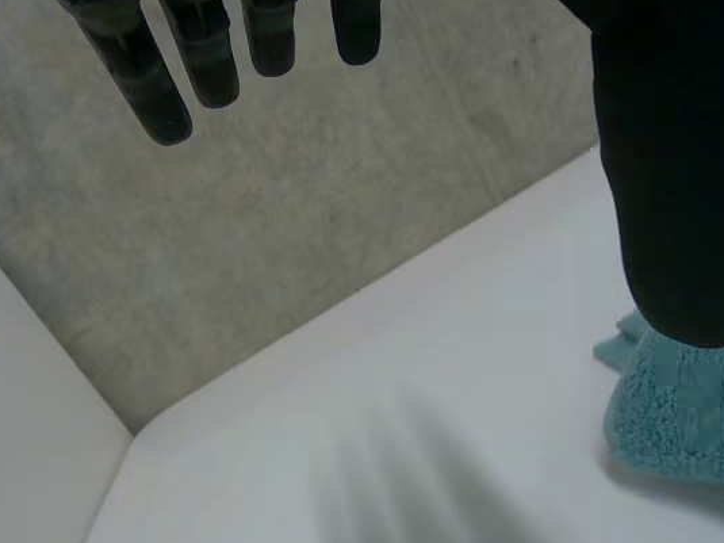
Operator: Ranking pixel (225,225) and pixel (27,373) by distance from the camera, which comes out farther? Answer in a sentence.
Robot: My answer is pixel (225,225).
Operator: Tell me how much more distant pixel (276,331) is than pixel (544,490). (Unit: mm) Tell me briefly.
Robot: 440 mm, approximately.
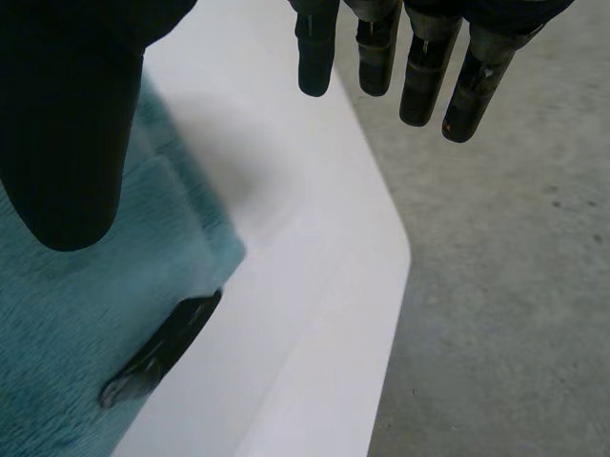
Operator: Ranking pixel (244,109) and pixel (532,424) by distance from the camera, which comes out farther? Answer in a sentence.
Robot: My answer is pixel (532,424).
Operator: Tell me how much more distant pixel (373,143) is than pixel (257,89). (Unit: mm) Tell me briefly.
Robot: 248 mm, approximately.
